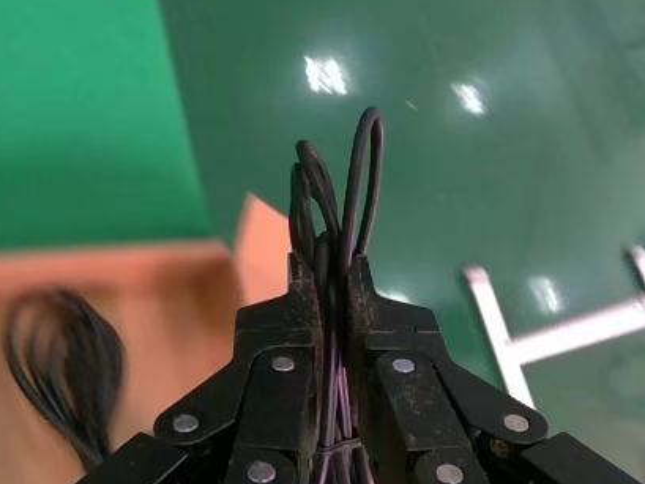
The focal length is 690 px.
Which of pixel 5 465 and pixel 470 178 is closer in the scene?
pixel 5 465

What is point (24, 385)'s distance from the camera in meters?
0.369

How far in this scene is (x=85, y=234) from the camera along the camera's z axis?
1.436 feet

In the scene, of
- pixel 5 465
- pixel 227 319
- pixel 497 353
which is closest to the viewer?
pixel 5 465

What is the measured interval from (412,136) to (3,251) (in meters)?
1.417

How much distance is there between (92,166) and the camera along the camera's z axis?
0.460 metres

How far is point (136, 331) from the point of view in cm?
41.9

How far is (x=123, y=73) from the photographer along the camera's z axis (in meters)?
0.507

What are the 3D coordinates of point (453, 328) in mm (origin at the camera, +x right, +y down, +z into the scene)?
(296, 199, 1580)

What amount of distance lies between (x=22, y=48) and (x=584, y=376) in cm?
170.4

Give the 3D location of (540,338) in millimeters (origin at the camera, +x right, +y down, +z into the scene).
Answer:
(544, 243, 1751)

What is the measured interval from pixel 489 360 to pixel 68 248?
1334 millimetres

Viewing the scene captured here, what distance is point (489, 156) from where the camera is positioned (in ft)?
6.302

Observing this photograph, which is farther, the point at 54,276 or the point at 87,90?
the point at 87,90

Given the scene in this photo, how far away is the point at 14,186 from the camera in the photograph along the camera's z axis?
1.379ft

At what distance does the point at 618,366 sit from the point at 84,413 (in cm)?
185.7

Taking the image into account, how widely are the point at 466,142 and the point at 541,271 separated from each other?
1.314 ft

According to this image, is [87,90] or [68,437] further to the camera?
[87,90]

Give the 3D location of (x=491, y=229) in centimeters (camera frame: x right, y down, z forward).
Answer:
(43.0, -3.1, 179.6)

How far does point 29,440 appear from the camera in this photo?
1.196 ft

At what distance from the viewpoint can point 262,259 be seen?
18.19 inches

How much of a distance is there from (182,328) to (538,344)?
145.5 cm

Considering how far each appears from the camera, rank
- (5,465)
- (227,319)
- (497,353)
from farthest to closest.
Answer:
(497,353)
(227,319)
(5,465)
